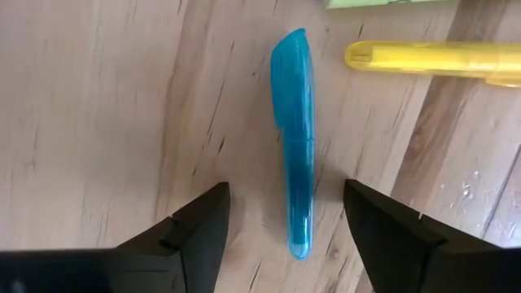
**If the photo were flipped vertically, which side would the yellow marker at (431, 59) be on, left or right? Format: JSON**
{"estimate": "right"}

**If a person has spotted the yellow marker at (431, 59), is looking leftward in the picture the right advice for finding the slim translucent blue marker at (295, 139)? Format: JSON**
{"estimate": "yes"}

